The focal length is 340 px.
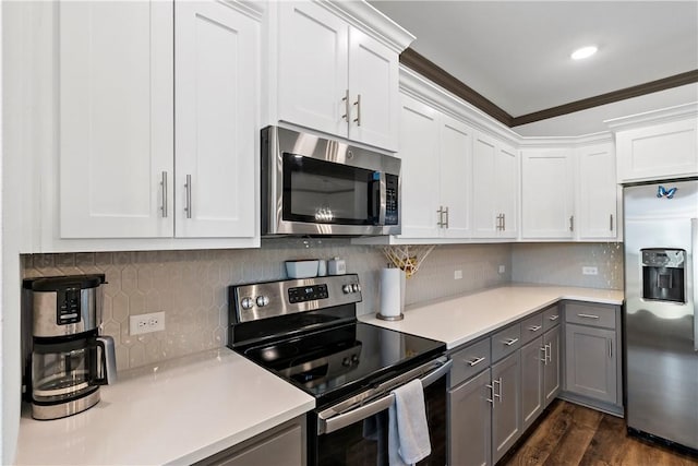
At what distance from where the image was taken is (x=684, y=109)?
7.80 feet

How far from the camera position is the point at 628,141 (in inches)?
103

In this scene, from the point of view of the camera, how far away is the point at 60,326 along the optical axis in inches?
37.9

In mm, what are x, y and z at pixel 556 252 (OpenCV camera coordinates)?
(2205, 208, 3629)

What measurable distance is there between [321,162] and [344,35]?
0.63 meters

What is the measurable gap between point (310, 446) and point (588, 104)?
3719 millimetres

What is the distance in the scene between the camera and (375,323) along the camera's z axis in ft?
6.64

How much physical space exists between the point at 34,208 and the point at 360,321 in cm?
158

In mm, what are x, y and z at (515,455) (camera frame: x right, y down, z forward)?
(1100, 1471, 2262)

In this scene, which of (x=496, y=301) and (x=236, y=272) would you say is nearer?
(x=236, y=272)

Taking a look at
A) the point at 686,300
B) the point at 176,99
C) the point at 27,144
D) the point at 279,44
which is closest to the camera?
the point at 27,144

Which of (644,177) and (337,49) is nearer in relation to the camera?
(337,49)

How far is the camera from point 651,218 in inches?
92.6

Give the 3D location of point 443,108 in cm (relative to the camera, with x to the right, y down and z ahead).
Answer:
(64, -84, 231)

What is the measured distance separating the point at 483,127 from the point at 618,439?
2.50 metres

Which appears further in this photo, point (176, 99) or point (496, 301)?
point (496, 301)

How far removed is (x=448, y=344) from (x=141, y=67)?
165 centimetres

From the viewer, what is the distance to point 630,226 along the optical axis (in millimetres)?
2438

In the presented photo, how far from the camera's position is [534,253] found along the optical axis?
3762 millimetres

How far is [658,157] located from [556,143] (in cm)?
88

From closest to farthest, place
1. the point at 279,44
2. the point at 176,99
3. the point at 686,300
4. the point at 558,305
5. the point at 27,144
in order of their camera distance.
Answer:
1. the point at 27,144
2. the point at 176,99
3. the point at 279,44
4. the point at 686,300
5. the point at 558,305

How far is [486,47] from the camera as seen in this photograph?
2.40m

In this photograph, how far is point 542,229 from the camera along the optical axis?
128 inches
